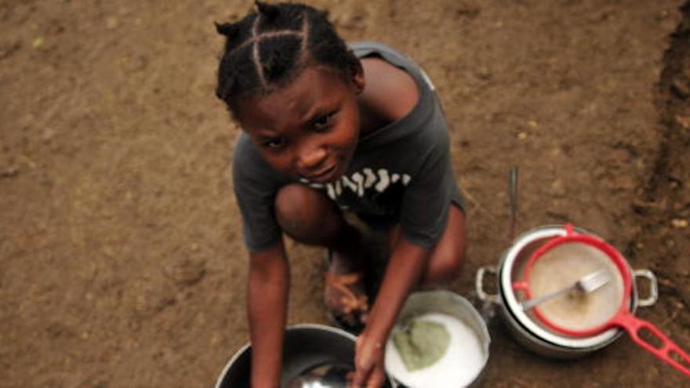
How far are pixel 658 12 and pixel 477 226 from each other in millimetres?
891

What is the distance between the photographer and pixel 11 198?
202 cm

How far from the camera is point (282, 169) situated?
3.49 feet

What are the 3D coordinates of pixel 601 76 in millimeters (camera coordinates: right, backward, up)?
(746, -1927, 343)

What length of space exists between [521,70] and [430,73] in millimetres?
273

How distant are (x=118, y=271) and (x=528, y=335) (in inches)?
43.9

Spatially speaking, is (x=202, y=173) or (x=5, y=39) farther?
(x=5, y=39)

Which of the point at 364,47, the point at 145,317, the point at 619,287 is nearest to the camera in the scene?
the point at 364,47

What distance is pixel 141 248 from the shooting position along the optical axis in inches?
73.8

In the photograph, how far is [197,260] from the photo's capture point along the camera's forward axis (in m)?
1.83

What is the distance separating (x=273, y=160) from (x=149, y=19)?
152 centimetres

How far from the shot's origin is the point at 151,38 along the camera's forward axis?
228 centimetres

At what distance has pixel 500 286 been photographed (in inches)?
58.2

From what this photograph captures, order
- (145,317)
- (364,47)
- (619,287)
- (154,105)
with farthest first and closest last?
(154,105) → (145,317) → (619,287) → (364,47)

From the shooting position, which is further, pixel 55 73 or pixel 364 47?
pixel 55 73

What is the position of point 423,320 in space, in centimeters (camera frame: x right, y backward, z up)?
(19, -159, -30)

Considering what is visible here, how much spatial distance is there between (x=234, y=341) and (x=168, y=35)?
1138mm

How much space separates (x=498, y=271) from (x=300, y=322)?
1.76 feet

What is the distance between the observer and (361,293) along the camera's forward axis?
5.47ft

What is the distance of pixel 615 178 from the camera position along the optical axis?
1.77 metres

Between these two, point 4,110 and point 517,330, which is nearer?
point 517,330

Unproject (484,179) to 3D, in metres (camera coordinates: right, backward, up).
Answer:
(0.39, -1.83, 0.04)

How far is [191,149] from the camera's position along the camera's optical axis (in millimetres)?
2021
